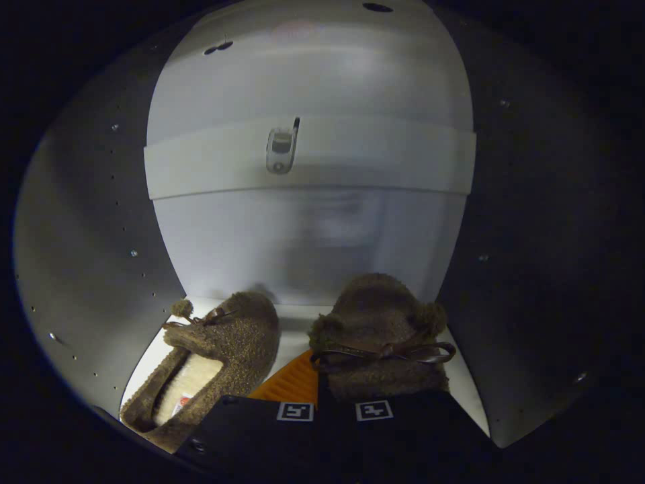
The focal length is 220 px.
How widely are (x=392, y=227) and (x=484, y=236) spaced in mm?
91

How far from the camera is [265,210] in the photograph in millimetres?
205

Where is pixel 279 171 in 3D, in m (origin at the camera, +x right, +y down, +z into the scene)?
(-0.038, -0.072, 0.185)

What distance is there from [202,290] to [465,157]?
363 mm

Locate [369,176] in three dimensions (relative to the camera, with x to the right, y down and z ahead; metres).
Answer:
(0.040, -0.067, 0.183)

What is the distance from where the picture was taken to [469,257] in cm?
18.4

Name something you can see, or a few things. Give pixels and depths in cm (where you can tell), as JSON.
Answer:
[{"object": "ribbon bow", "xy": [387, 351]}, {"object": "white shoe cabinet", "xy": [304, 235], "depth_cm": 21.6}]

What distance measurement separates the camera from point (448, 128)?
0.499 ft

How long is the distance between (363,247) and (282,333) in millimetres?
139

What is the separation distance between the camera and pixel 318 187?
0.627 ft

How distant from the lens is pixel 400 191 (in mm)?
188

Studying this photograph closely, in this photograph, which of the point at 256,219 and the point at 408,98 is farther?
the point at 256,219

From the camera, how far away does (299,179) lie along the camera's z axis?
18.8cm

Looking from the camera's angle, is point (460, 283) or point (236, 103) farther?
point (460, 283)

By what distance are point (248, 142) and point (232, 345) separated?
0.192 m

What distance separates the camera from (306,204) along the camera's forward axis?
0.200 meters

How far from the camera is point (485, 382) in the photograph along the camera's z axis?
0.375ft

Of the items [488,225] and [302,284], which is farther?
[302,284]
